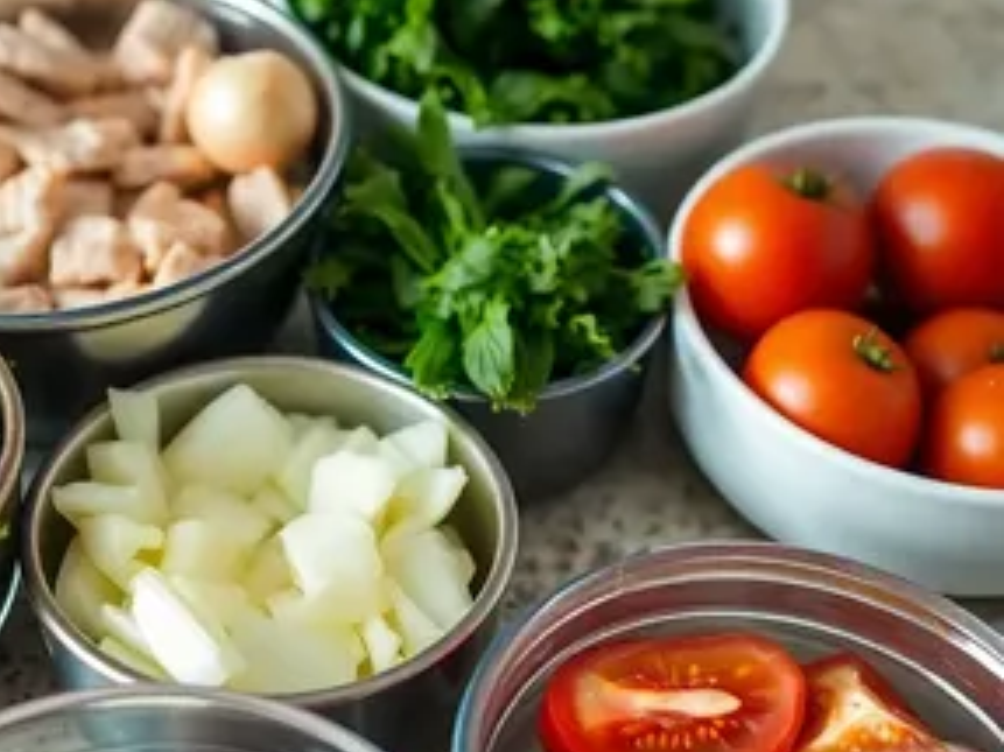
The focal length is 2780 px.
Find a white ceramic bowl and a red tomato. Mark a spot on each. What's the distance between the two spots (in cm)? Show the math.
White ceramic bowl: pixel (627, 141), depth: about 91.4 cm
Red tomato: pixel (673, 708), depth: about 76.1 cm
Difference across the image: about 17.4 cm
Depth difference = 91.4 - 76.1 = 15.3 cm
Straight-line distance = sqrt(difference across the image^2 + depth difference^2) = sqrt(17.4^2 + 15.3^2) = 23.2 cm
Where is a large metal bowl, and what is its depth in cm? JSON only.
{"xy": [348, 400], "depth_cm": 85.0}
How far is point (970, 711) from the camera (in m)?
0.791
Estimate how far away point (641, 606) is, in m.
0.803
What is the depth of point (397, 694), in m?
0.758
